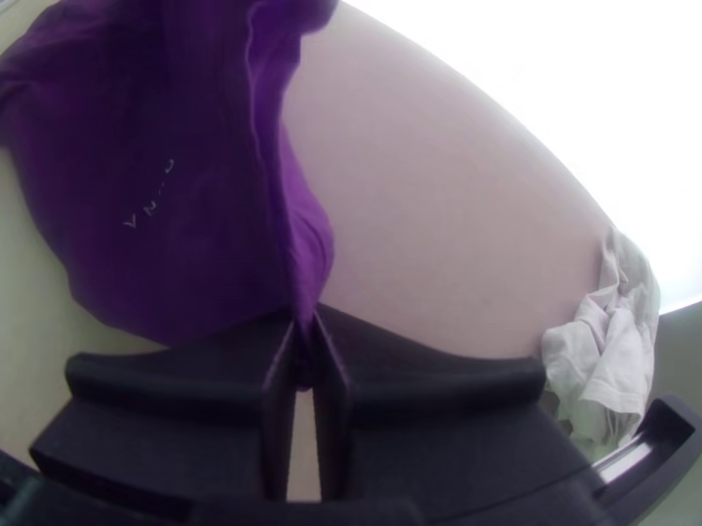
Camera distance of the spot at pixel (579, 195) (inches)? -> 14.7 inches
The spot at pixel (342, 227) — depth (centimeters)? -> 26.9 centimeters
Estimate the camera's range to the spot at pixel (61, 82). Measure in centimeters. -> 20.7 centimeters
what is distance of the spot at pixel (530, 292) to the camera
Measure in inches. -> 11.9 inches
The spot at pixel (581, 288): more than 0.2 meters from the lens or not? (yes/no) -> Yes
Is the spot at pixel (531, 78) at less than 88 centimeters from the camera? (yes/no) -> Yes
